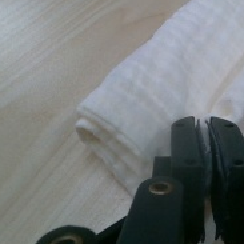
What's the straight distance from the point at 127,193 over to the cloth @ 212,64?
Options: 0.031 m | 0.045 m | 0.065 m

0.065 m

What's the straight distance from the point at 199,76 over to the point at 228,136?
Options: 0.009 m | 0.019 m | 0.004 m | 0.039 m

0.039 m

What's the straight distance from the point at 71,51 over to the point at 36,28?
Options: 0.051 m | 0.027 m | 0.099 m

0.027 m

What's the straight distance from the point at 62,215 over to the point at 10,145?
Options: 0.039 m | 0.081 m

0.039 m

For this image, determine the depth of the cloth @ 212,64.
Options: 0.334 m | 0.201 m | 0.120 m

0.120 m

